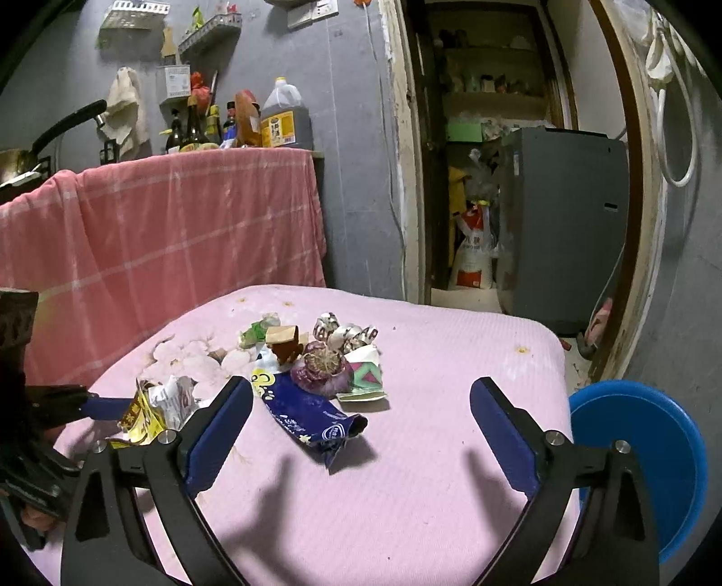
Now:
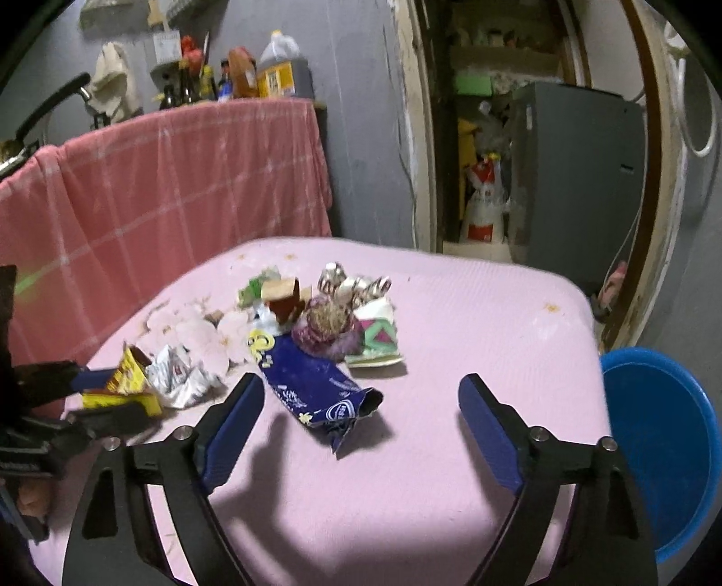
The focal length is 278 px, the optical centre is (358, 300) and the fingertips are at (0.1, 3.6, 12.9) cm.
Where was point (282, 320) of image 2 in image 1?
[282, 361]
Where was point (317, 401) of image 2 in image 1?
[313, 427]
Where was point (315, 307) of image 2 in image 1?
[311, 351]
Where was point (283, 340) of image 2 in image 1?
[282, 377]
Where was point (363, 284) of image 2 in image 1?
[354, 332]
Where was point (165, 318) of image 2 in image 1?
[172, 352]
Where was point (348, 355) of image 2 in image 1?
[339, 393]
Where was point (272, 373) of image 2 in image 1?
[274, 404]
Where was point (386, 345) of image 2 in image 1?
[372, 384]
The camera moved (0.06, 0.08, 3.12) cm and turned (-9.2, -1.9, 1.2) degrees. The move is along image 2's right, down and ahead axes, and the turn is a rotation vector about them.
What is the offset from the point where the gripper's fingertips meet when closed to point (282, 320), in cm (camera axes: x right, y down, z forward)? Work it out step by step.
In image 1: (282, 361)
Lens distortion: small
With the camera's turn undone = (282, 361) rotated by (9.2, 1.9, -1.2) degrees = (294, 317)
Shift in x = 294 - 282 = 12 px
Pixels from centre = 294 - 358 = -64 px
Depth = (focal length * move right - pixels from centre * move ahead) / shift = (278 * 0.06 - (-64) * 3.12) / 12 = (16.68 - (-199.68)) / 12 = 216.36 / 12 = 18.0 cm
Right of the camera ~ -5.1 cm
Down from the camera ~ 1.3 cm
Offset = (right, down, depth) - fingertips = (-5.1, 1.3, 18.0) - (0.1, 3.6, 12.9) = (-5.2, -2.3, 5.1) cm
Between the fingers? no
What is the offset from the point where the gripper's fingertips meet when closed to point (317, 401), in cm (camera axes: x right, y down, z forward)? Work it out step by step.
In image 1: (313, 427)
Lens distortion: too large to triangulate
Depth by eye ~ 12.3 cm
Right of the camera ~ -1.9 cm
Down from the camera ~ 4.7 cm
Offset = (right, down, depth) - fingertips = (-1.9, 4.7, 12.3) - (0.1, 3.6, 12.9) = (-2.0, 1.1, -0.6) cm
Between the fingers? yes
